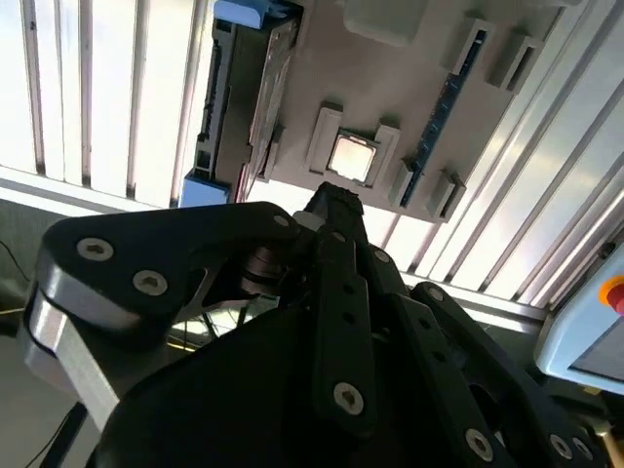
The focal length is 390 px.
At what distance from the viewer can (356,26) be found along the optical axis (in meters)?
0.151

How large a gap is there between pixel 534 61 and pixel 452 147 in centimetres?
8.1

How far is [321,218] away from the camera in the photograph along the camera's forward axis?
0.138 metres

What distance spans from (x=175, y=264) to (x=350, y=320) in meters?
0.039

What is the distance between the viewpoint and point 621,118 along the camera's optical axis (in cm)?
30.6

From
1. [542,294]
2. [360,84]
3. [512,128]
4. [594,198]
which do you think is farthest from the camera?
[542,294]

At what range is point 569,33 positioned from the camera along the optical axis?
10.84 inches

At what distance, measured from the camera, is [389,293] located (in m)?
0.105

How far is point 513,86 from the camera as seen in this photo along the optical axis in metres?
0.268

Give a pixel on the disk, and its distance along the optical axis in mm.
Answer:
(245, 97), 156 mm

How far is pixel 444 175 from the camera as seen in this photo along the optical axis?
320 mm

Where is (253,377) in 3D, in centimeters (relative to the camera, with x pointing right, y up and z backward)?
(-1.0, -2.6, -6.9)

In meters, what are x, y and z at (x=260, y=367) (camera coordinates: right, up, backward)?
(-0.009, -0.025, -0.071)

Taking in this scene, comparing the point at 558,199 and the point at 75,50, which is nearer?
the point at 75,50

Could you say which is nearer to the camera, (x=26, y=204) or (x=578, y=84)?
(x=578, y=84)

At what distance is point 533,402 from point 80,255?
0.337 ft

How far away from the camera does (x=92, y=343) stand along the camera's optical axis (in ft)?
0.218

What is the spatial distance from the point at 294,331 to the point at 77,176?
34.3 centimetres
